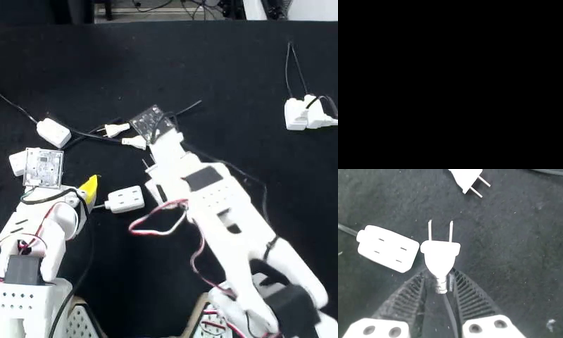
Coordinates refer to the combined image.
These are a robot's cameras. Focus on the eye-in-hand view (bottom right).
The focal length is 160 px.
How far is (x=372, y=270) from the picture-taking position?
0.522 ft

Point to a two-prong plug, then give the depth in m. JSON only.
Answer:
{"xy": [440, 251], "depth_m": 0.100}

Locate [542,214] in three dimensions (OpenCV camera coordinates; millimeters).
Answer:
(95, -37, 162)

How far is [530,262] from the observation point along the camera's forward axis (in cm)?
16.5

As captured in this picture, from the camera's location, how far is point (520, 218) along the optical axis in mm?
162

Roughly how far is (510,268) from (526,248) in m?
0.026

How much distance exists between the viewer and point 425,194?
0.515 feet

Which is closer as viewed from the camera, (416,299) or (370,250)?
(416,299)

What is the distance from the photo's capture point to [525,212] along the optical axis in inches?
6.36

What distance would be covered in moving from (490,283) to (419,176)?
12.8cm

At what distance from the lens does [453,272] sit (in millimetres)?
115

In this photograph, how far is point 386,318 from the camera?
0.072 metres

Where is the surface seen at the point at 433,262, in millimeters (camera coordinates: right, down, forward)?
(-10, 7, 103)

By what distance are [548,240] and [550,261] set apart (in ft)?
0.070

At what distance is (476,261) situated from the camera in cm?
16.3

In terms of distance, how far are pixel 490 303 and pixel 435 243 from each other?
0.155 feet

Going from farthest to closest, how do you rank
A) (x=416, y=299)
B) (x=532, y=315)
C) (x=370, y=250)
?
(x=532, y=315)
(x=370, y=250)
(x=416, y=299)
